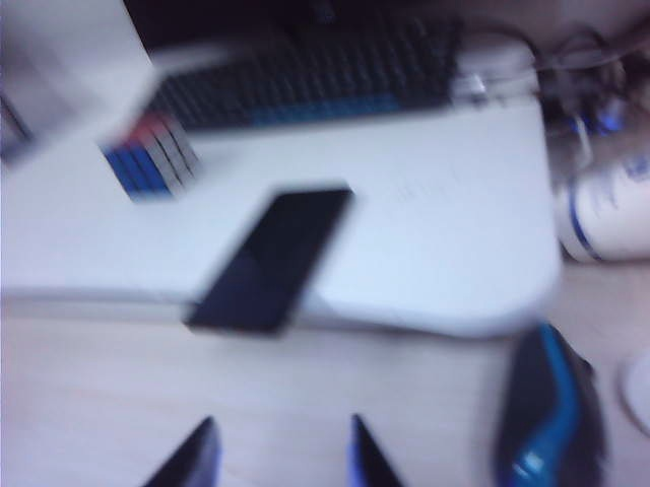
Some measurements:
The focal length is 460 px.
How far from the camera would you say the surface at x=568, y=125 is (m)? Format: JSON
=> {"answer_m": 0.439}
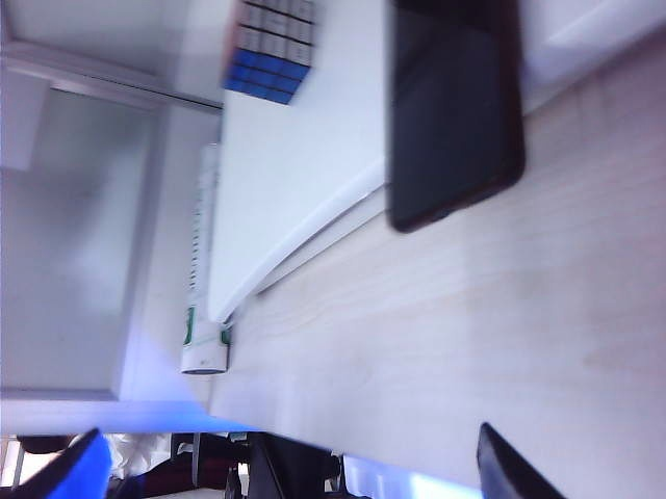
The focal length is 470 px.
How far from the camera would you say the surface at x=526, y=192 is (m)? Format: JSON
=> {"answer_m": 0.214}
